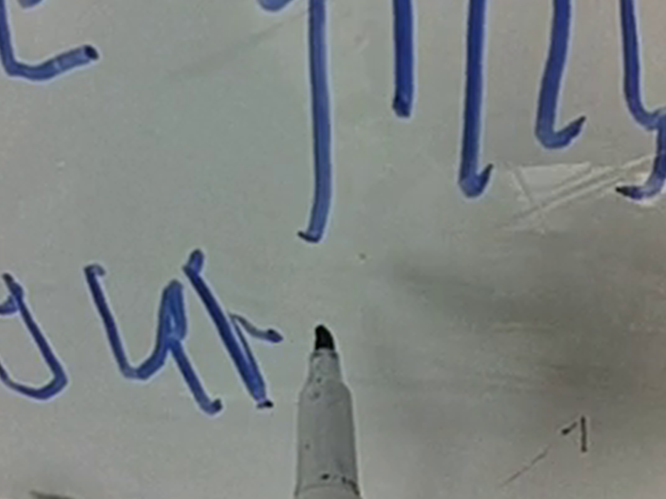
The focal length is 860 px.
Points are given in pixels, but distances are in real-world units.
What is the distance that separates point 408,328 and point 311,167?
0.04 metres

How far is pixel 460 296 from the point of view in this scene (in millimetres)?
166

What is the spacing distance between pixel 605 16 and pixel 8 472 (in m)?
0.18

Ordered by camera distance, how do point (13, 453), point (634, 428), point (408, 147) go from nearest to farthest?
point (408, 147), point (634, 428), point (13, 453)

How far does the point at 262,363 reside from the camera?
182 mm

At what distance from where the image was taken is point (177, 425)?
0.640 ft

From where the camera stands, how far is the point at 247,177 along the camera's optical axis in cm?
16.1

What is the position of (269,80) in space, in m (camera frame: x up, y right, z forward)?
(0.030, -0.011, 0.151)

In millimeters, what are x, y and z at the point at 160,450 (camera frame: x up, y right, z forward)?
(-49, -42, 200)

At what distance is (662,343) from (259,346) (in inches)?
3.28

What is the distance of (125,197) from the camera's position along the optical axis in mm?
168

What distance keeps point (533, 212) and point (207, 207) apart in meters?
0.06

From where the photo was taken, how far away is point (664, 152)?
14.4cm

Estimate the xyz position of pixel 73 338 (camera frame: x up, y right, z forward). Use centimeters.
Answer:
(-2.0, -5.9, 18.8)

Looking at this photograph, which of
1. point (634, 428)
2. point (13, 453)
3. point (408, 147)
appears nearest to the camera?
point (408, 147)

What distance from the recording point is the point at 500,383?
0.17m

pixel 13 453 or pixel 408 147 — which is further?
pixel 13 453

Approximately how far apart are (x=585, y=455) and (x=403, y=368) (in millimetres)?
46

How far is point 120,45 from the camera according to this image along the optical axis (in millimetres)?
153

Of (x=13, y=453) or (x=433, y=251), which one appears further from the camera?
(x=13, y=453)

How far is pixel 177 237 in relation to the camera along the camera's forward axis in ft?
0.56

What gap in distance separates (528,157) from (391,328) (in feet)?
0.15
